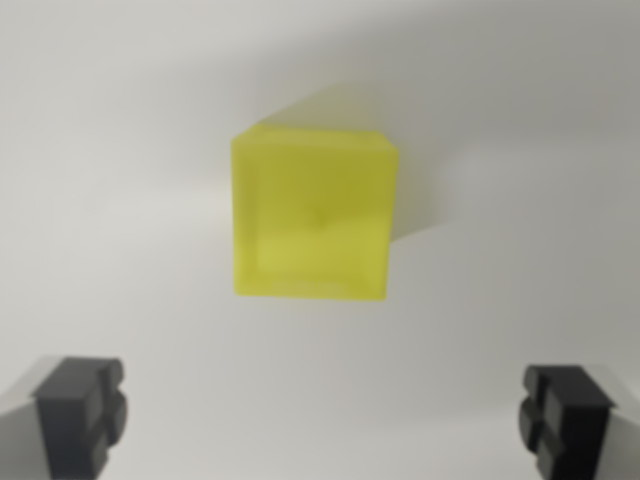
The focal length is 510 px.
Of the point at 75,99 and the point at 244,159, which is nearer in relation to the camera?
the point at 244,159

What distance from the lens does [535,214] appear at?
222 millimetres

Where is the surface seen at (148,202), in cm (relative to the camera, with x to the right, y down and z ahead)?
(-7.6, -1.7, 21.7)

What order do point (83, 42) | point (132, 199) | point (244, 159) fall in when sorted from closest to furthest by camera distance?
point (244, 159), point (83, 42), point (132, 199)

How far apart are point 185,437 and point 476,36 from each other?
0.228 m

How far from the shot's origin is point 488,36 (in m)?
0.198

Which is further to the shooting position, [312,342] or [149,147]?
[312,342]

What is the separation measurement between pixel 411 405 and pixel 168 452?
4.93 inches

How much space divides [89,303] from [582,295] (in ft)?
0.741

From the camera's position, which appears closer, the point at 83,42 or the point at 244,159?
the point at 244,159

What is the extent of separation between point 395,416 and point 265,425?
65 mm

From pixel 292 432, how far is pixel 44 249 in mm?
145

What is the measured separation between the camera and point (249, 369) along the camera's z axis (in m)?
0.244

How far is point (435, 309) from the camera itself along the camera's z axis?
0.774 feet

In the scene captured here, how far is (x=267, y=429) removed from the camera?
25.6 cm

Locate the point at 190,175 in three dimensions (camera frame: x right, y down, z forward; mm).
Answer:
(-58, -28, 213)

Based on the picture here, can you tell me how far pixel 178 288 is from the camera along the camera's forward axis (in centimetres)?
23.0

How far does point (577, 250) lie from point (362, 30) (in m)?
0.134

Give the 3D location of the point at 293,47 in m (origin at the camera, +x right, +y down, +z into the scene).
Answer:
(-0.013, -0.075, 0.197)

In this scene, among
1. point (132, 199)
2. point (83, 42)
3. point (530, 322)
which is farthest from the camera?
point (530, 322)

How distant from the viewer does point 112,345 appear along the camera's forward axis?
0.239m

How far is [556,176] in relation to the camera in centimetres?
21.7

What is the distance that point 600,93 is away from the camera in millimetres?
206
